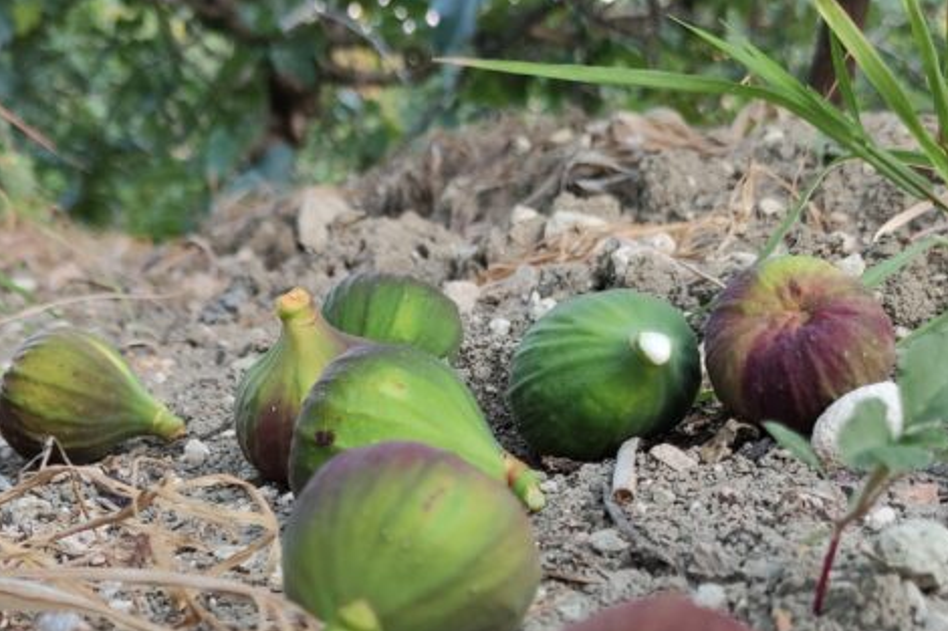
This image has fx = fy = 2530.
The scene depth at the green fig at column 404, row 565 is 14.8 inches.
From the viewpoint of this photo, the spot at pixel column 416, row 502 is 14.8 inches away.
The spot at pixel column 65, row 382 lies at roughly 21.5 inches from the camera.
The distance between the camera and the spot at pixel column 638, row 331 comes out to 19.1 inches.
The camera is separated from the spot at pixel column 458, row 539 by 14.9 inches.
The actual distance between the spot at pixel column 416, row 502 and the green fig at column 404, row 565 is close to 0.4 inches.
The straight-line distance between the spot at pixel column 458, row 539 and the spot at pixel column 638, row 331 is 4.8 inches.
